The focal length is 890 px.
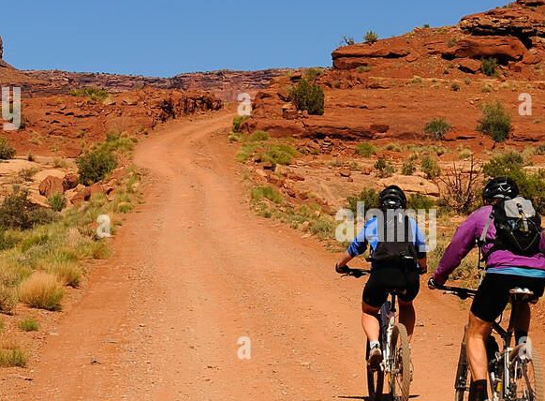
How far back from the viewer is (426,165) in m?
39.0

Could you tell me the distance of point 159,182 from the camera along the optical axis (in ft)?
114

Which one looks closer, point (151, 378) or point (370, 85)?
point (151, 378)

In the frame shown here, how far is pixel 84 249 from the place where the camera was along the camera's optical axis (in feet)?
65.9

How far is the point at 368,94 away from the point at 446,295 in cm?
4513

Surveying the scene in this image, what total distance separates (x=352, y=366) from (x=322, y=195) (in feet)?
77.9

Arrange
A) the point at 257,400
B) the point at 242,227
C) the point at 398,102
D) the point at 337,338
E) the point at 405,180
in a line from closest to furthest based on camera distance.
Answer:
the point at 257,400 < the point at 337,338 < the point at 242,227 < the point at 405,180 < the point at 398,102

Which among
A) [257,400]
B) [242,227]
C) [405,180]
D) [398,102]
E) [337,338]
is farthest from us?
[398,102]

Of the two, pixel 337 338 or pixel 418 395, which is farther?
pixel 337 338

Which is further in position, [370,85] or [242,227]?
[370,85]

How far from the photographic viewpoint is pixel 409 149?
48.8 metres

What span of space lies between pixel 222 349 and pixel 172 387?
76.9 inches

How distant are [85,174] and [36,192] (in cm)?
360

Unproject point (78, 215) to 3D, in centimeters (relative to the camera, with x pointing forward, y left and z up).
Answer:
(2889, 600, -52)

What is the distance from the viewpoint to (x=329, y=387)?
30.8 feet

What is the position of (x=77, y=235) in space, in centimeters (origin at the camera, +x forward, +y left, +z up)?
(2266, 474, -89)

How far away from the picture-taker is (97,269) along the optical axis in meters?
18.6

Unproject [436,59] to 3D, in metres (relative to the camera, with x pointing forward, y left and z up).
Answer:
(67.77, -12.51, 10.72)

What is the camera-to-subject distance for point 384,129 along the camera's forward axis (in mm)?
51797

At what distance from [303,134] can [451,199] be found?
1936 cm

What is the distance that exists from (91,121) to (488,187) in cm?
5431

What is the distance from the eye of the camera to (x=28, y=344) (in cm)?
1201

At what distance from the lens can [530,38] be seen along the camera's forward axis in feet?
230
